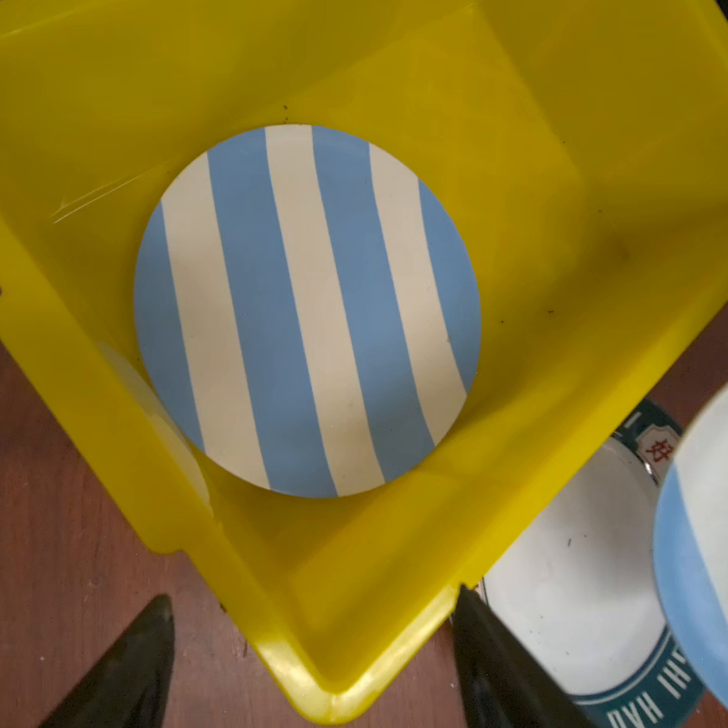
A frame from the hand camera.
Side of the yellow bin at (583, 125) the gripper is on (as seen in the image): left
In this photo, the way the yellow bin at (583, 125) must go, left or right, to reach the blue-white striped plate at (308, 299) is left.
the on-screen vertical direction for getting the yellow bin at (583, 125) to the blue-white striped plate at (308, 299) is down
